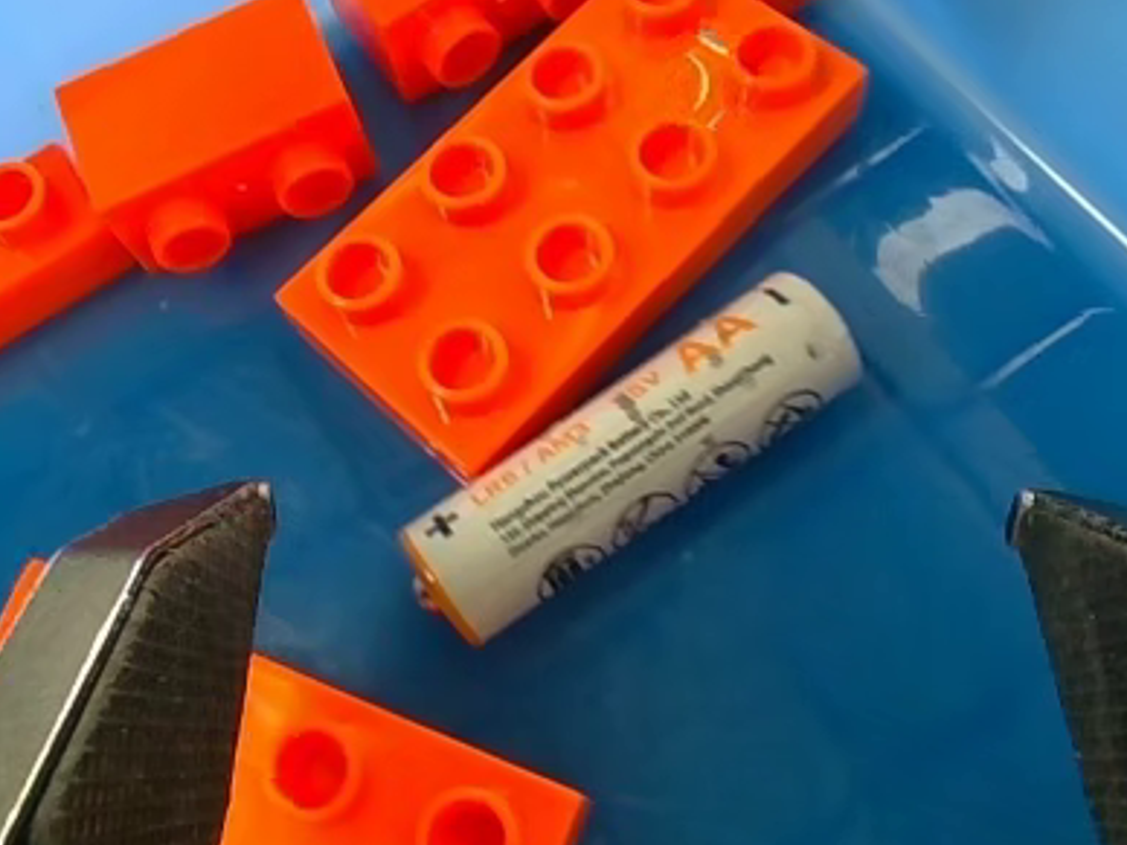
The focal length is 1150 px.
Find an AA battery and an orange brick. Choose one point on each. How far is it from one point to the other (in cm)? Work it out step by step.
AA battery: at (631, 457), depth: about 11.3 cm
Orange brick: at (567, 193), depth: about 12.6 cm
Gap in the image plane: about 2.9 cm
Depth gap = 12.6 - 11.3 = 1.3 cm
Total distance = sqrt(gap in the image plane^2 + depth gap^2) = sqrt(2.9^2 + 1.3^2) = 3.2 cm
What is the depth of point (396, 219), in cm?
12.8
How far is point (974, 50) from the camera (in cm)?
12.8
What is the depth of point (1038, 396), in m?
0.120
